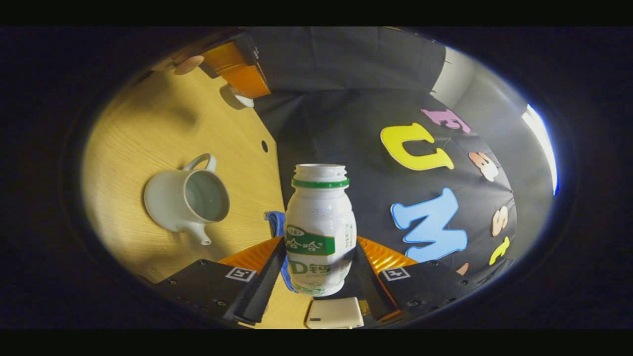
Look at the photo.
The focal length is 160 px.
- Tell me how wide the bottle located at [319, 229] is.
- 0.055 m
